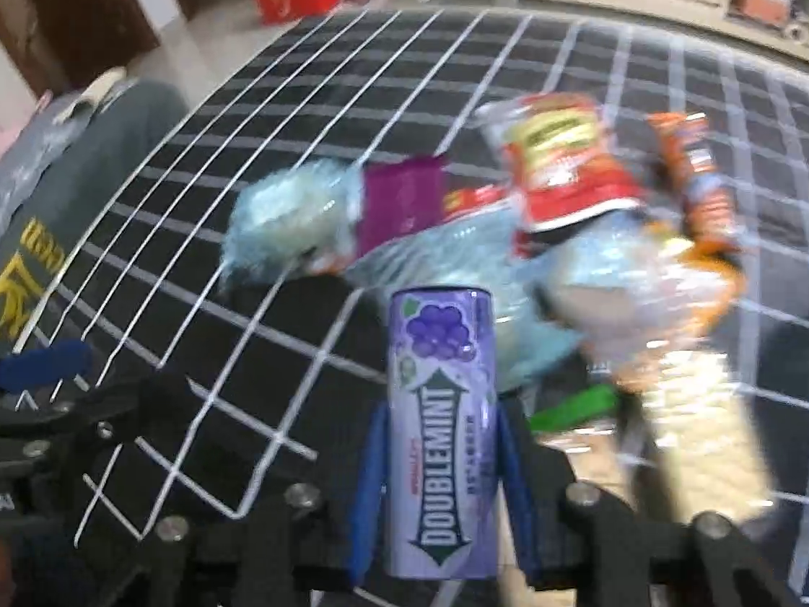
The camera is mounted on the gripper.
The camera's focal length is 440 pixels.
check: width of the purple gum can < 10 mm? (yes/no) no
